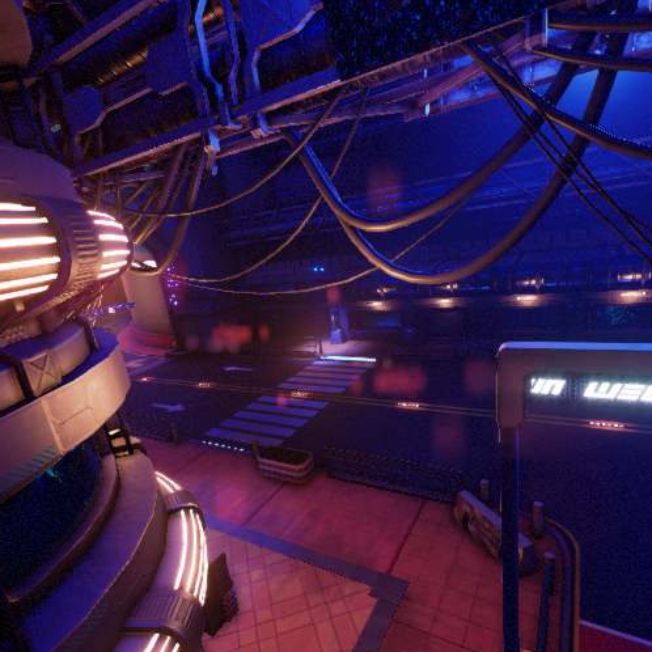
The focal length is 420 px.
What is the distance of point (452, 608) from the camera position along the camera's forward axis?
9490mm

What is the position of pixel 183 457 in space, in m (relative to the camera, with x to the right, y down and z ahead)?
(-6.39, 5.94, 18.06)

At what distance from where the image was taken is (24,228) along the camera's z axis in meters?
3.22

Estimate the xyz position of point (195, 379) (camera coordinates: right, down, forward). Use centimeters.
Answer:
(-948, 392, 2961)

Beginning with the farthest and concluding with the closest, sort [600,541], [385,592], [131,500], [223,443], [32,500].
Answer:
1. [223,443]
2. [600,541]
3. [385,592]
4. [131,500]
5. [32,500]

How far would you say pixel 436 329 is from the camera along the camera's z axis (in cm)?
3054

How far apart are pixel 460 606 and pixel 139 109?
1295cm

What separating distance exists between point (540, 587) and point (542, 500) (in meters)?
3.68

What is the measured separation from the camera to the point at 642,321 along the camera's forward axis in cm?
2482

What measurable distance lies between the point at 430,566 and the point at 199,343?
29.1 metres

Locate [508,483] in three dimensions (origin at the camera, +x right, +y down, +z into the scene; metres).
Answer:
(2.29, 2.01, 5.29)

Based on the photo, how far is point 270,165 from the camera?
37.2 metres

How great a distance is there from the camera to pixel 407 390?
22687 mm

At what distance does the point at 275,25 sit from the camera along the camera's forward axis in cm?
632

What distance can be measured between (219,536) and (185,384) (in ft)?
57.4

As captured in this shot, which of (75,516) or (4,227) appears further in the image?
(75,516)

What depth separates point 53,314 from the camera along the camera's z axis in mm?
4946

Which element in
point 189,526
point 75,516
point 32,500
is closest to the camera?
point 32,500

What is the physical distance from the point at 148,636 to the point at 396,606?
23.3 ft

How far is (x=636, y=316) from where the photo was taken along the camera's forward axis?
24877 millimetres

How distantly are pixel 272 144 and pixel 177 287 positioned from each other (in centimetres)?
1423

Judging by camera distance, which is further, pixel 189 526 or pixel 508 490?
pixel 189 526

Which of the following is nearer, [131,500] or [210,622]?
[131,500]
